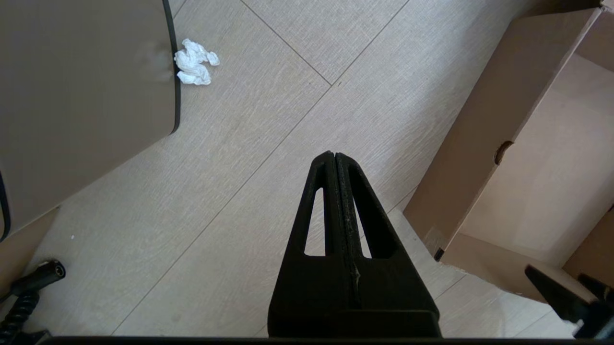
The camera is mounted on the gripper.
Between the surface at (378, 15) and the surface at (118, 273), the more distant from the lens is the surface at (118, 273).
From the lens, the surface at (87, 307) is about 55.7cm away.
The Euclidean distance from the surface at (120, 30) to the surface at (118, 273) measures 42.1cm.
